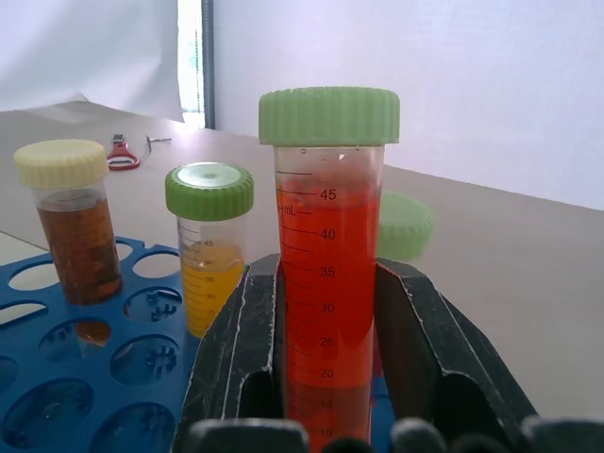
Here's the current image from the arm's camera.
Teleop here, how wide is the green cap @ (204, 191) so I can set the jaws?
about 1.3 in

